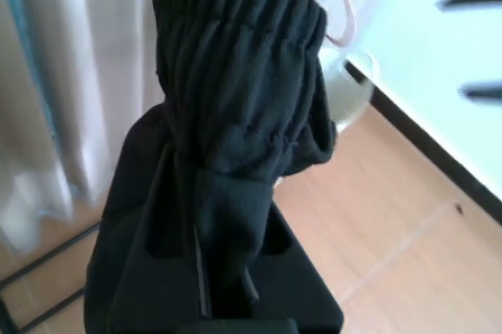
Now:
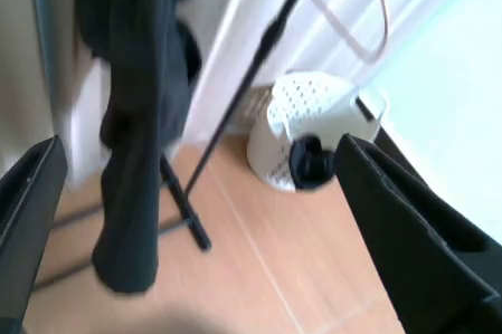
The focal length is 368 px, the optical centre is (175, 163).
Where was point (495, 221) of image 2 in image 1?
[500, 159]
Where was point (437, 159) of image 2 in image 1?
[434, 107]
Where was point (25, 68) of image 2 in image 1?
[21, 96]
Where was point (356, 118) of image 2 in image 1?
[348, 82]
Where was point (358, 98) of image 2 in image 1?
[347, 62]
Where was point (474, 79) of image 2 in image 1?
[459, 24]
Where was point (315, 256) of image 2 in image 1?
[329, 222]
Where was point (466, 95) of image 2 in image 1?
[453, 40]
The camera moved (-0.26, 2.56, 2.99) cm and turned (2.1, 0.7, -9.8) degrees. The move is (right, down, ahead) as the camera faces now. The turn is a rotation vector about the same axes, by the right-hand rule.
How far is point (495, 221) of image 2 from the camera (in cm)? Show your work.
In image 1: (500, 159)
Lens distortion: small
Without the rotation = (500, 159) rotated by (-2.1, -0.7, 9.8) degrees = (488, 227)
Shift in x = 488 − 495 = -7 px, too small to triangulate
Depth ≈ 139.7 cm
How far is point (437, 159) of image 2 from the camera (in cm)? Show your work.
In image 1: (434, 107)
Lens distortion: small
Without the rotation = (434, 107) rotated by (-2.1, -0.7, 9.8) degrees = (431, 165)
Shift in x = 431 − 437 = -6 px, too small to triangulate
Depth ≈ 152.7 cm
